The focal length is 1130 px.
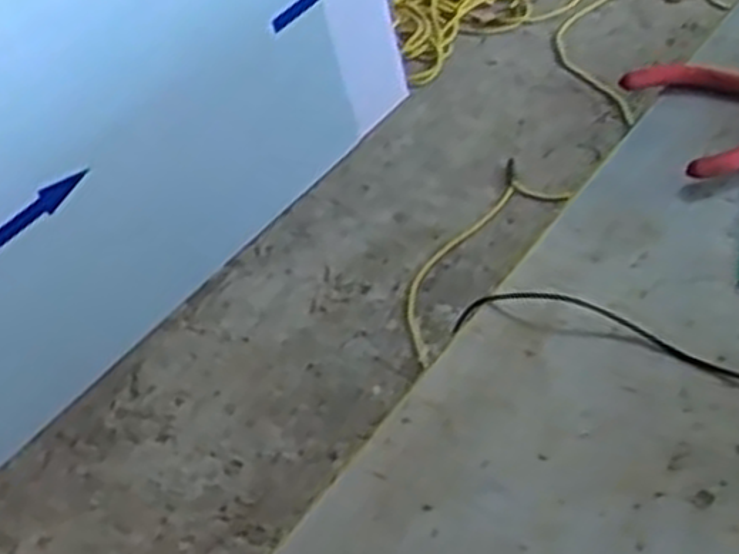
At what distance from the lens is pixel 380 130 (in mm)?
1893

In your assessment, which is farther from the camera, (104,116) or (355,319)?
(104,116)

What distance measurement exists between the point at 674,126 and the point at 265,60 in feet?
3.712

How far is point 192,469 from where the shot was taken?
57.07 inches

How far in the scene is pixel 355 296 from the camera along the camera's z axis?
5.411ft

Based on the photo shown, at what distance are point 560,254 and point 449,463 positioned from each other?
16.2cm

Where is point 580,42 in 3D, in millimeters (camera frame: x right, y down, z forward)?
(418, -466, 2234)

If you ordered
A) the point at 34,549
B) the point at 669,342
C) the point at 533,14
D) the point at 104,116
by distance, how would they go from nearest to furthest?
the point at 669,342
the point at 34,549
the point at 104,116
the point at 533,14

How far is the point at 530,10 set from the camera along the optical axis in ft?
7.057

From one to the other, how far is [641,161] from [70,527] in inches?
38.33

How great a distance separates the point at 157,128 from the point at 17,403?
557 mm

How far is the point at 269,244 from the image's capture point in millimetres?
1710

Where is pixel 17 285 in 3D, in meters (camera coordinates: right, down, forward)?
(-0.590, 0.014, 1.902)

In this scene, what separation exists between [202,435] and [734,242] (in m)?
0.998

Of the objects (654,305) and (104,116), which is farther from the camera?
(104,116)

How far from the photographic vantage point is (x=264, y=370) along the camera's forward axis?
1573 millimetres

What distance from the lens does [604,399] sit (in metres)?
0.551

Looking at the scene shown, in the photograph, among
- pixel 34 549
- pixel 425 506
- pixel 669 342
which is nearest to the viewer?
pixel 425 506

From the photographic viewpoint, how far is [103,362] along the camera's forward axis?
2.006 meters

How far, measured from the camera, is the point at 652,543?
0.494 metres

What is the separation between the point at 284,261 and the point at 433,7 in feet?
2.349

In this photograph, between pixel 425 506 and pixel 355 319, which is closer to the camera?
pixel 425 506

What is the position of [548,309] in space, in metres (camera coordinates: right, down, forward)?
(0.094, 0.017, 0.590)
